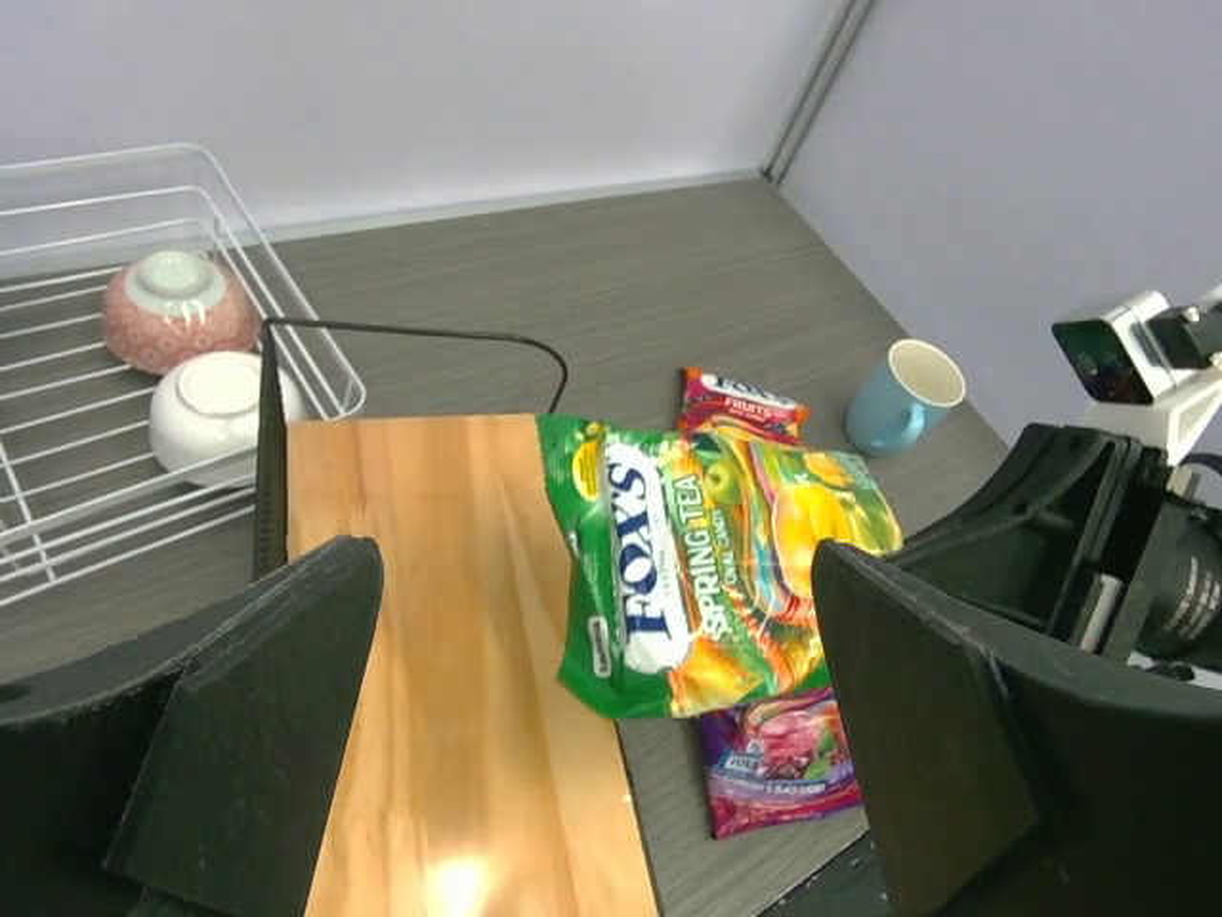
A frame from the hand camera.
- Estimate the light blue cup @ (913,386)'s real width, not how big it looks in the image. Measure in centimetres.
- I'd say 7.3 cm.
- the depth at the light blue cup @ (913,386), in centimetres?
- I'd estimate 73.9 cm.
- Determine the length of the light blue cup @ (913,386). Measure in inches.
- It measures roughly 4.7 in.
